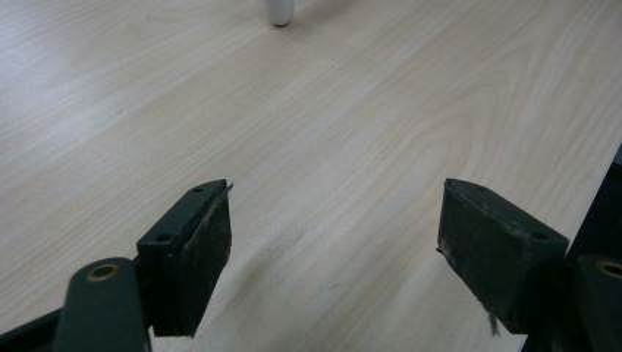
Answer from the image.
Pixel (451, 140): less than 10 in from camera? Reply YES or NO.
YES
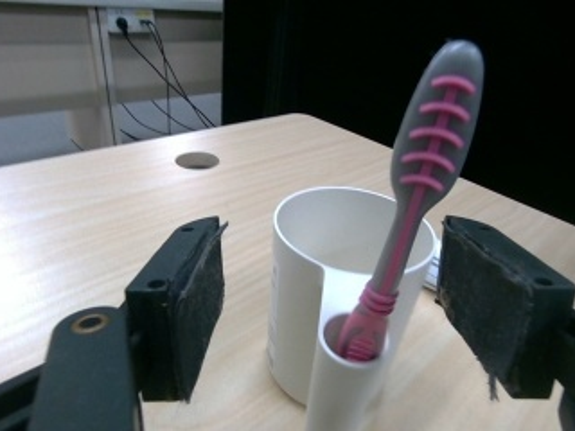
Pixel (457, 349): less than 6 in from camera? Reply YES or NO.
NO
